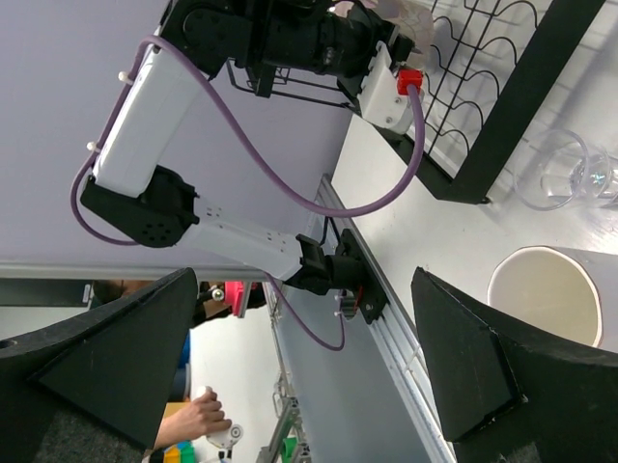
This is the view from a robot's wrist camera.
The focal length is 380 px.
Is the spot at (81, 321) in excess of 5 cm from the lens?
Yes
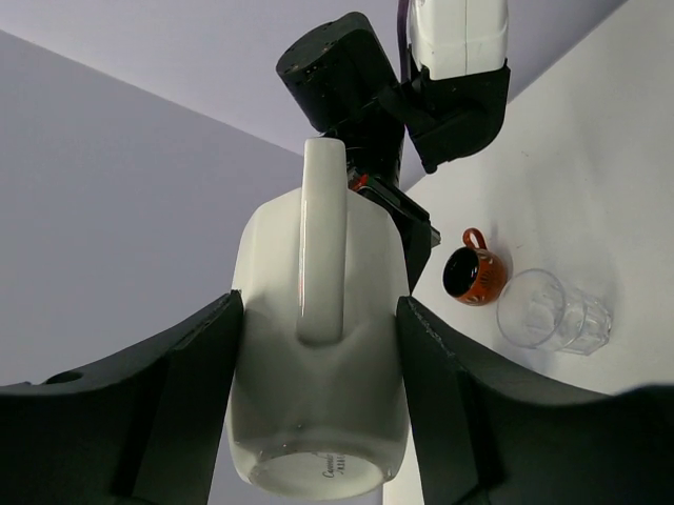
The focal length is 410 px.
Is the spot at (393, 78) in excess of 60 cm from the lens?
No
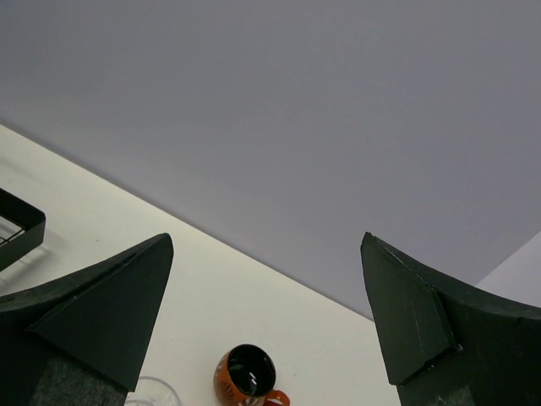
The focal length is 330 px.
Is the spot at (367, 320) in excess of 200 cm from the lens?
No
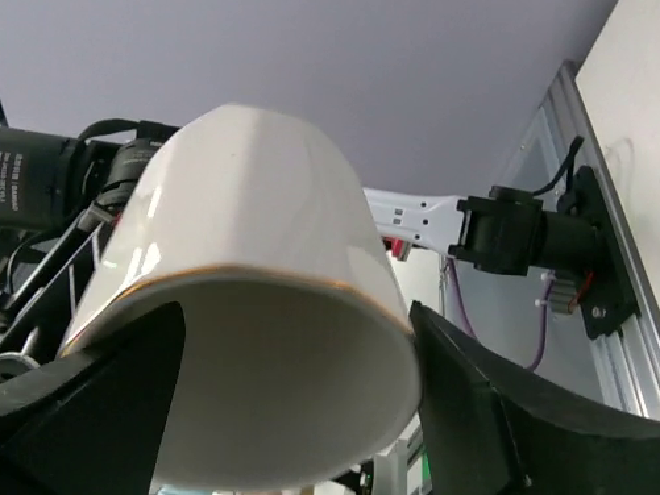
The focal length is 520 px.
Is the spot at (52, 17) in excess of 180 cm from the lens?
No
